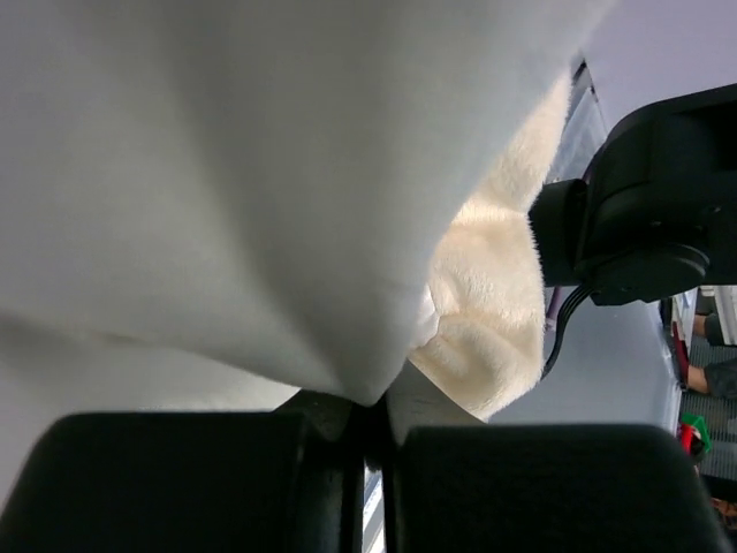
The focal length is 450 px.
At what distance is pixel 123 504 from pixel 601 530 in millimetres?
32

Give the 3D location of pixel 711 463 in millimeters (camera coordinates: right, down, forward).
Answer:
(2623, 1445, 3485)

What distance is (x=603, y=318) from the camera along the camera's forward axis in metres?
0.473

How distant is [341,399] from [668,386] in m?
0.730

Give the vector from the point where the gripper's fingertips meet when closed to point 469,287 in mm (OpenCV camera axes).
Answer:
(29, -16, -18)

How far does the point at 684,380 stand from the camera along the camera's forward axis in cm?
70.7

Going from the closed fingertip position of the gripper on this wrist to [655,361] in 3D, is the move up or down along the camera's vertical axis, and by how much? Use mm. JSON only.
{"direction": "down", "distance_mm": 95}

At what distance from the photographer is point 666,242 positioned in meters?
0.194

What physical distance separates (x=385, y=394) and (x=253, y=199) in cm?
8.3

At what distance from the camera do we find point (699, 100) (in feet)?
0.670

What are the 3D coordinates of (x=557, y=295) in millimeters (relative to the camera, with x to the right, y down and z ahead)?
(147, 14, 363)

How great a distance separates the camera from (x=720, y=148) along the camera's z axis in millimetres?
189

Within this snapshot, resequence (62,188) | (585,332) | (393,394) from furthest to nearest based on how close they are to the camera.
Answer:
(585,332), (62,188), (393,394)

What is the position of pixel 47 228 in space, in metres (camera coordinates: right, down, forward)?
(-0.097, -0.015, 0.132)

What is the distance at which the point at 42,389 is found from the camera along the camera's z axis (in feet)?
0.427

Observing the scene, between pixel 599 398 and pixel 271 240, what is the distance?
422 mm

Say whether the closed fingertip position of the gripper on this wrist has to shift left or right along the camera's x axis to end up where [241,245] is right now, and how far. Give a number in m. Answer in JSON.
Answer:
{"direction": "left", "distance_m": 0.043}

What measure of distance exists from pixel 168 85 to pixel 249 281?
67 millimetres

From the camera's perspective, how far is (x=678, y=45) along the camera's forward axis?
1.431 feet

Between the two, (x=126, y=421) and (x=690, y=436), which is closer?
(x=126, y=421)

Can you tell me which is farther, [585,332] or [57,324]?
[585,332]

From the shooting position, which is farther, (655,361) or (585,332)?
(655,361)

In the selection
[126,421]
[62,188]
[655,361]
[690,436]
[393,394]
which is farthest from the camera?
[690,436]

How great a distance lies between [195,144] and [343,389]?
0.099m

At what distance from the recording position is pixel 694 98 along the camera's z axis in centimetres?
20.6

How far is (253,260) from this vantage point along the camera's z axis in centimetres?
14.8

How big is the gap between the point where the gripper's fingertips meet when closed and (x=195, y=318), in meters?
0.061
